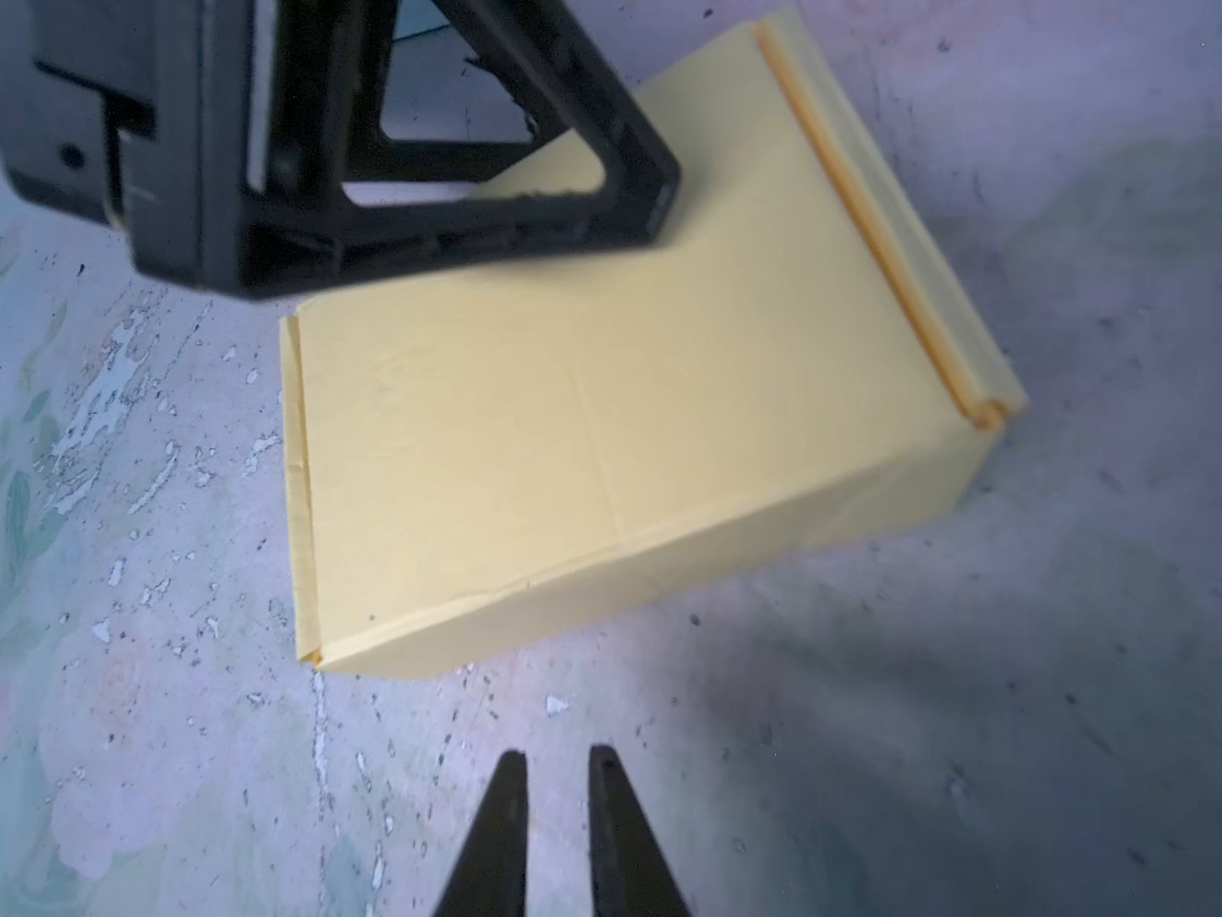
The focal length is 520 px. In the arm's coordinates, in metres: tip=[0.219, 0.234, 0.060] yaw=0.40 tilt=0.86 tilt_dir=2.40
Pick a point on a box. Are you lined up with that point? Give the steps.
Box: at (571, 434)
Going straight down, the gripper lands at: (624, 736)
Error right in the picture ≈ 0.006 m (as if seen from straight overhead; perspective puts the point's pixel left of the landing spot)
Error up in the picture ≈ 0.060 m
Picture right, in the arm's axes = (cos(yaw), sin(yaw)) = (cos(0.40), sin(0.40)) = (0.921, 0.389)
Picture up, in the arm's axes = (-sin(yaw), cos(yaw)) = (-0.389, 0.921)
Move = error right × picture right + error up × picture up = 0.006 × (0.921, 0.389) + 0.060 × (-0.389, 0.921) = (-0.018, 0.058) m
Goal = tip + move = (0.219, 0.234) + (-0.018, 0.058) = (0.201, 0.292) m
Distance to move = √((-0.018)² + 0.058²) = 0.061 m
Lined up (within 0.02 m)? 0.061 ≥ 0.02, so no
